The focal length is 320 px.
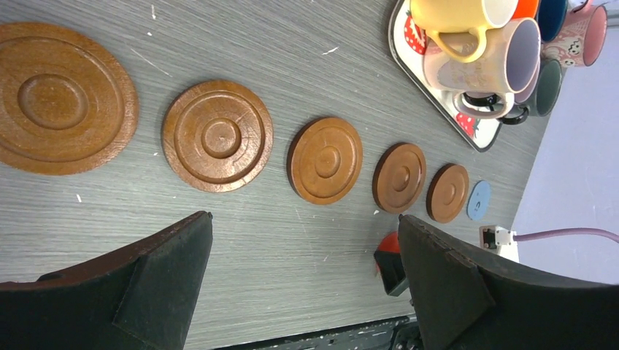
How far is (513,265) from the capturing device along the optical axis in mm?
81

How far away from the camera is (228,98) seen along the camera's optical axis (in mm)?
301

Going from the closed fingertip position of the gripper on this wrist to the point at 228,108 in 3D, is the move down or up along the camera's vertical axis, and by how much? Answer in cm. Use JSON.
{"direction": "up", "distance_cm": 8.4}

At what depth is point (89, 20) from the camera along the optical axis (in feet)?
0.78

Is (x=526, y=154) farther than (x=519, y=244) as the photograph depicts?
No

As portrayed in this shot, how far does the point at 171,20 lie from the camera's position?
26.7 centimetres

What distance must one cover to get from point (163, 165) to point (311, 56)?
7.64 inches

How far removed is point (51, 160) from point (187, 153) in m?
0.10

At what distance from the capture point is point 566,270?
698mm

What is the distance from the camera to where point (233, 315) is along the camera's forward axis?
37.7 cm

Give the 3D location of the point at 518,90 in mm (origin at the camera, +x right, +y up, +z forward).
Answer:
(263, 109, 392)

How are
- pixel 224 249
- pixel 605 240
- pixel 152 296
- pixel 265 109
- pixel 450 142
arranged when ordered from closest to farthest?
pixel 152 296
pixel 265 109
pixel 224 249
pixel 450 142
pixel 605 240

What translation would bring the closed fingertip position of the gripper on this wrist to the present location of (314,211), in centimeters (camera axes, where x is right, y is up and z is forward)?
(1.0, -2.6, 26.0)

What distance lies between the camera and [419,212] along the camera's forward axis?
1.775 feet

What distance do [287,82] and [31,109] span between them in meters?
0.22

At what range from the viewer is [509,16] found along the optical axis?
36.0cm

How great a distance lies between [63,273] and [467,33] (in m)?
0.44

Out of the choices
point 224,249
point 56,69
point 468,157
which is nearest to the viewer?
point 56,69

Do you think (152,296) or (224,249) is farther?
(224,249)

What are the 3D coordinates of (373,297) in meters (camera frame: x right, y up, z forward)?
(0.107, -0.201, 0.525)

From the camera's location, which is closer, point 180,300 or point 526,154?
point 180,300

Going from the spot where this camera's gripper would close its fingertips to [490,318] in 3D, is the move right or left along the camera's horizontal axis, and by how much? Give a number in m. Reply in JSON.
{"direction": "right", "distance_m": 0.045}

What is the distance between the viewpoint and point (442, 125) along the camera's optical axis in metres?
0.52

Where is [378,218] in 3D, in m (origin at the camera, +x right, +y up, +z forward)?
(0.106, -0.063, 0.483)

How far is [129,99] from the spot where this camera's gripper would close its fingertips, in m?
0.20

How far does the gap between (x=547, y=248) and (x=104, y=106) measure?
897mm

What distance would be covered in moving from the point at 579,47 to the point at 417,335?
572 millimetres
